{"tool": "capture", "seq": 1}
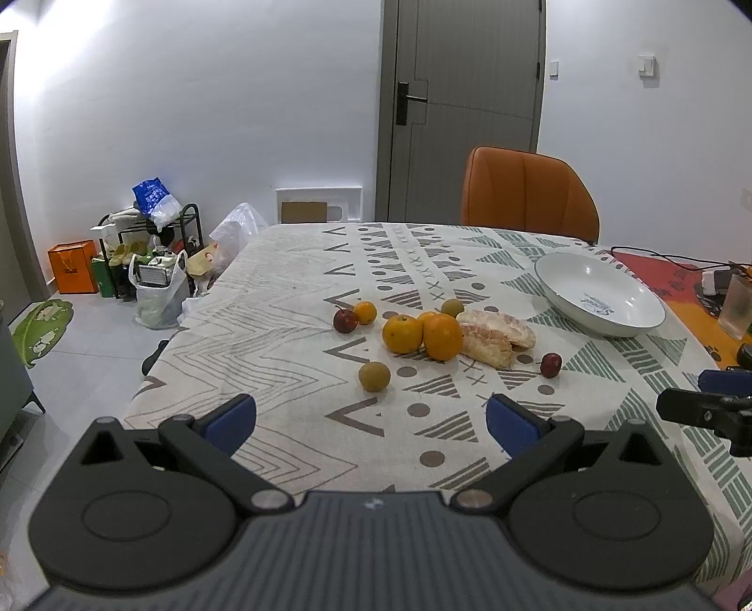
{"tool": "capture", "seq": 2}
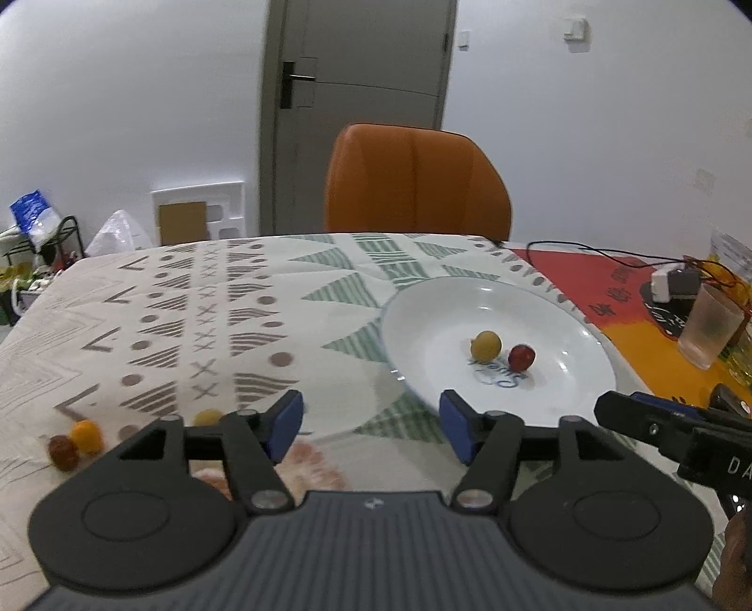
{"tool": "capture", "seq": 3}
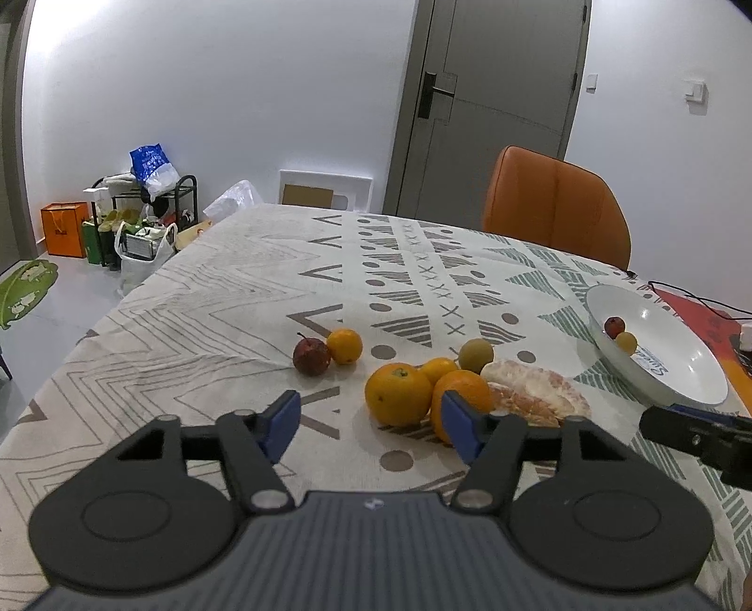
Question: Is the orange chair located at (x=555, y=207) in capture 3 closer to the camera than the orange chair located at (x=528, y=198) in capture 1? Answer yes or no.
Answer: yes

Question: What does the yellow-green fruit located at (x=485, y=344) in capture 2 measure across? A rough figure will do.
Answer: 0.03 m

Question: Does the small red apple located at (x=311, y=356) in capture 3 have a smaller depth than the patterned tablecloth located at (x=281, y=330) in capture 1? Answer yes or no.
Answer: yes

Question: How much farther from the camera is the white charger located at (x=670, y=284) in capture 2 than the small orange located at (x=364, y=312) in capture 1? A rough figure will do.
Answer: 0.08 m

